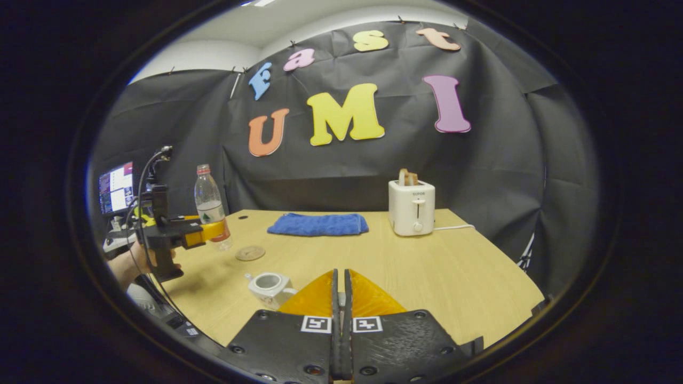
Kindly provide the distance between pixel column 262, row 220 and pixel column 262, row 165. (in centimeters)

38.7 centimeters

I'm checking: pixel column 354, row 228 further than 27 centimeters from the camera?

yes

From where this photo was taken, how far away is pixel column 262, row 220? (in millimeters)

726 millimeters

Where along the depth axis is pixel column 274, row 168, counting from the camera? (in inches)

34.3 inches

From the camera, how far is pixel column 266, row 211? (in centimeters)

87.7 centimeters

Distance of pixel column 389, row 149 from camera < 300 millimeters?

no

